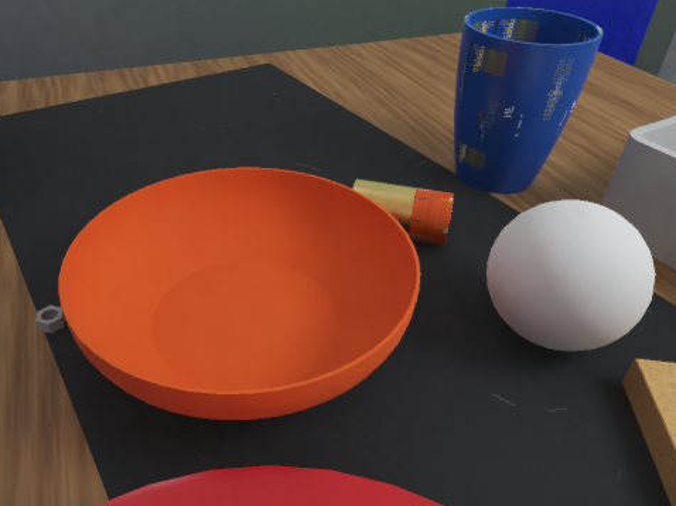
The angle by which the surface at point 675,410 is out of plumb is 90°.
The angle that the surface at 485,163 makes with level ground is 79°.
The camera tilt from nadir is 53°.
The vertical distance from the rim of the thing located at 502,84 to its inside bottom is 10.7 centimeters.
